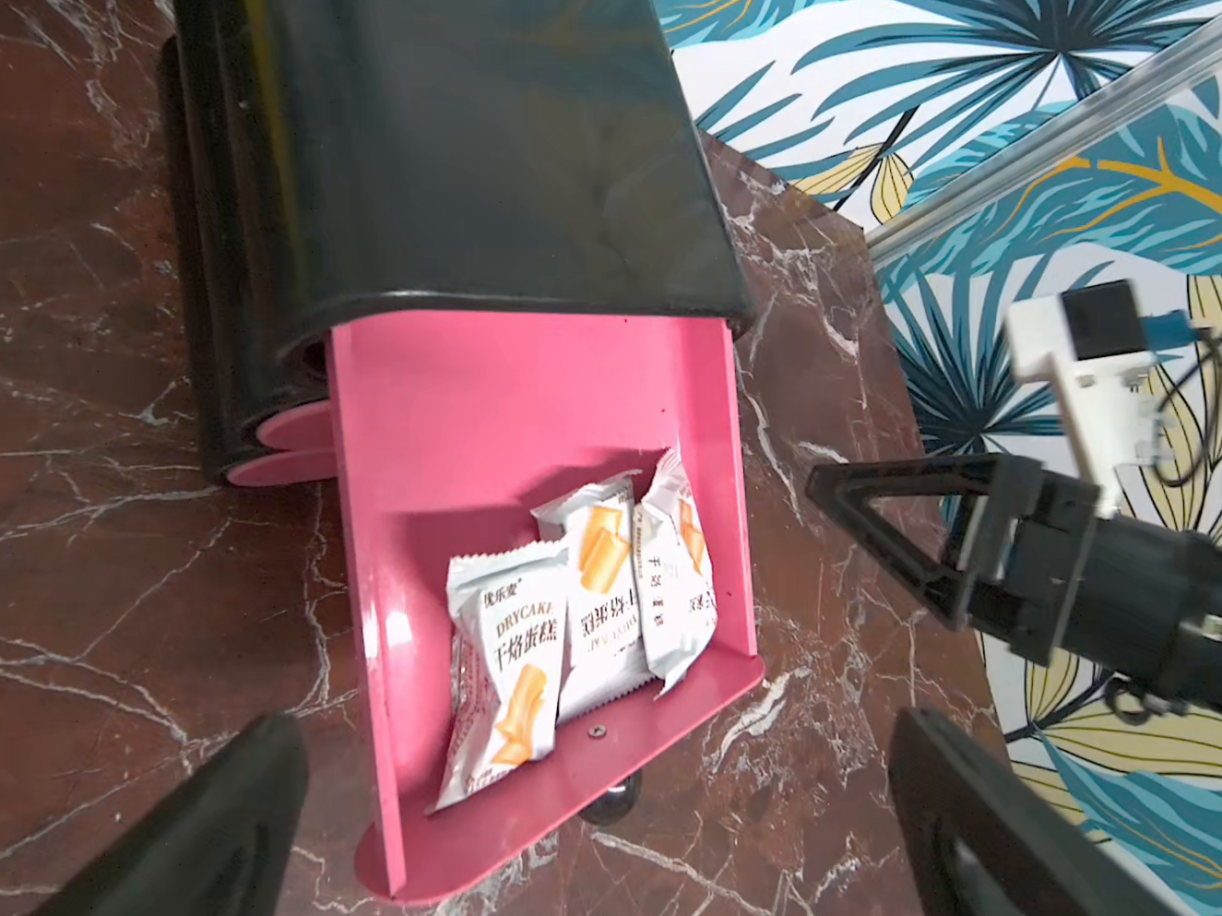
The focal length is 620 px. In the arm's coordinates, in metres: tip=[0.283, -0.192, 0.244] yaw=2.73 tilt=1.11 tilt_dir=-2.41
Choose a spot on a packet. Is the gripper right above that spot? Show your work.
Packet: pixel (508, 589)
Spot straight below the gripper: (237, 736)
Error right in the image ≈ 0.041 m
Error up in the image ≈ 0.040 m
Image right, in the arm's axes = (cos(yaw), sin(yaw)) = (cos(2.73), sin(2.73)) = (-0.916, 0.400)
Image up, in the arm's axes = (-sin(yaw), cos(yaw)) = (-0.400, -0.916)
Move = error right × image right + error up × image up = 0.041 × (-0.916, 0.400) + 0.040 × (-0.400, -0.916) = (-0.054, -0.020) m
New position = tip + move = (0.283, -0.192) + (-0.054, -0.020) = (0.229, -0.212) m
Distance to move = √((-0.054)² + (-0.020)²) = 0.058 m
Lined up (within 0.02 m)? 0.058 ≥ 0.02, so no
